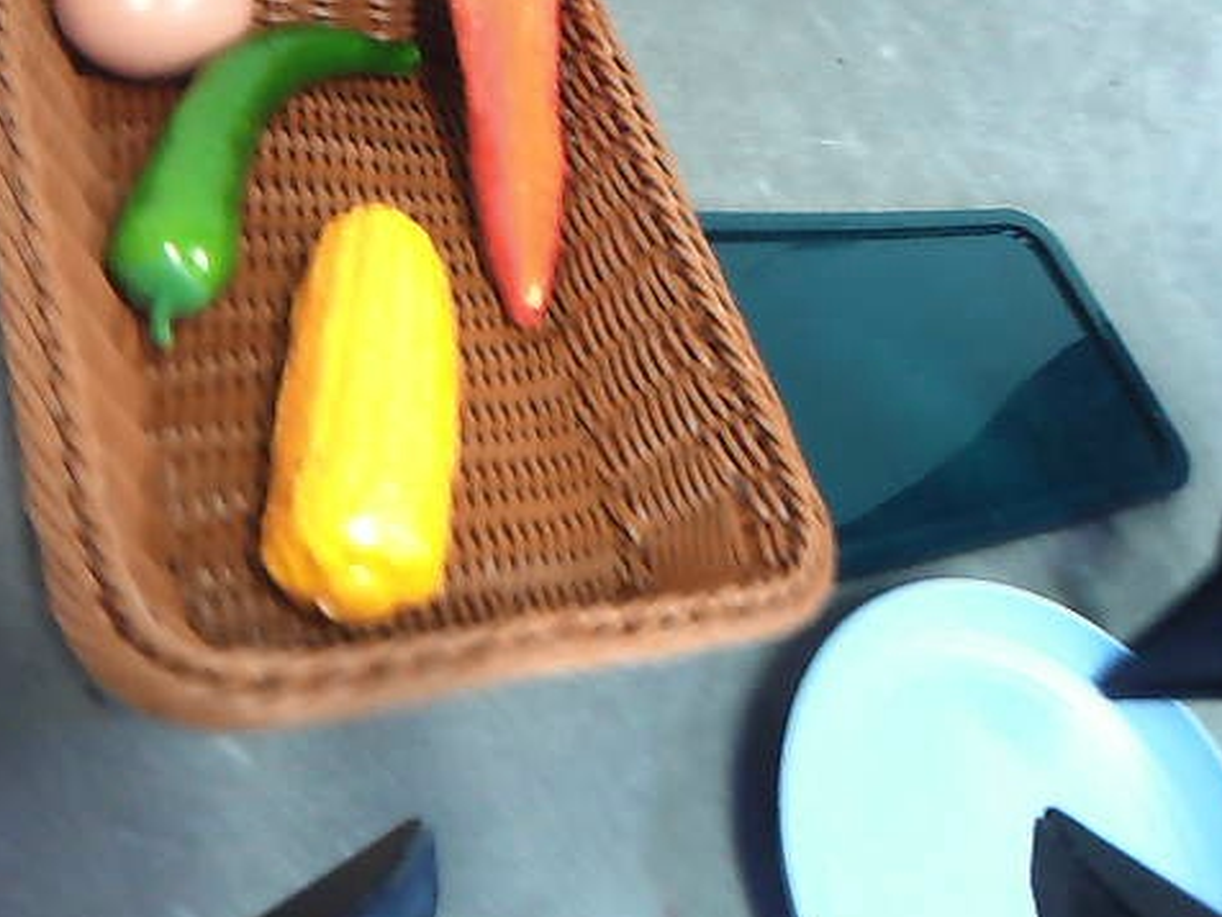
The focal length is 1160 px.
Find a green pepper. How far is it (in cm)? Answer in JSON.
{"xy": [173, 250], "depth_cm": 31.7}
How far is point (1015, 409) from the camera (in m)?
0.515
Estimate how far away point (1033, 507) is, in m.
0.486
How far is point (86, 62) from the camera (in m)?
0.368
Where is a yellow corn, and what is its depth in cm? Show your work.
Position in the image: (355, 520)
Edge pixels: (278, 404), (459, 423)
Span in pixels = √((459 - 278)² + (423 - 404)²) = 182 px
Actual span ≈ 4.6 cm
Depth = focal length · actual span / span in pixels = 1160 · 4.6 / 182 = 29.3 cm
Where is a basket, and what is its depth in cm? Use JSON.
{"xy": [643, 515], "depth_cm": 37.3}
